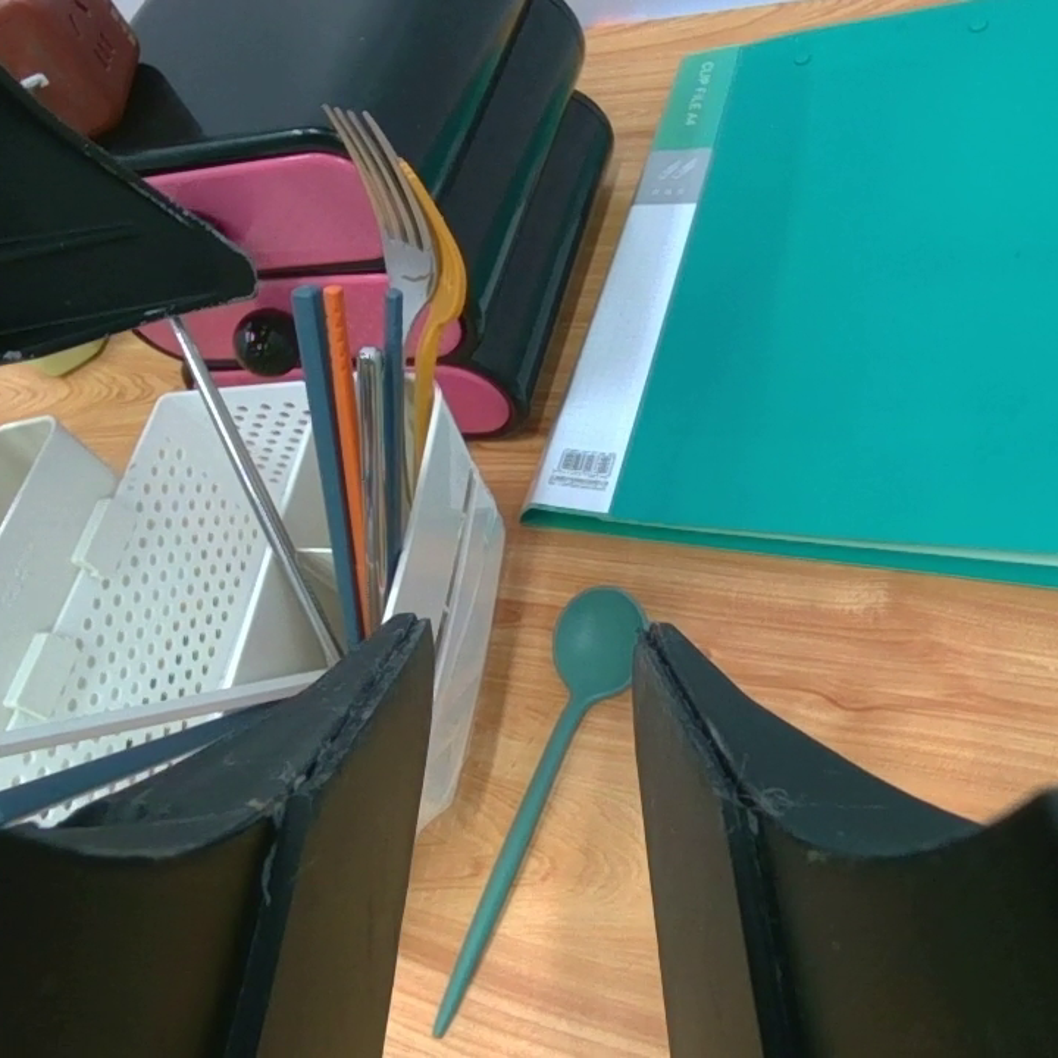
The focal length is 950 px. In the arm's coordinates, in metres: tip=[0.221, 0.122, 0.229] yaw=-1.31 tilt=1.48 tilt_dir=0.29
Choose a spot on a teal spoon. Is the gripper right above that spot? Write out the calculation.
Teal spoon: pixel (541, 783)
Spot straight below the gripper: (737, 918)
Error right in the picture ≈ -0.069 m
Error up in the picture ≈ 0.054 m
Picture right, in the arm's axes = (cos(yaw), sin(yaw)) = (cos(-1.31), sin(-1.31)) = (0.258, -0.966)
Picture up, in the arm's axes = (-sin(yaw), cos(yaw)) = (0.966, 0.258)
Move = error right × picture right + error up × picture up = -0.069 × (0.258, -0.966) + 0.054 × (0.966, 0.258) = (0.034, 0.081) m
Goal = tip + move = (0.221, 0.122) + (0.034, 0.081) = (0.255, 0.203) m
Distance to move = √(0.034² + 0.081²) = 0.088 m
Lined up (within 0.02 m)? 0.088 ≥ 0.02, so no
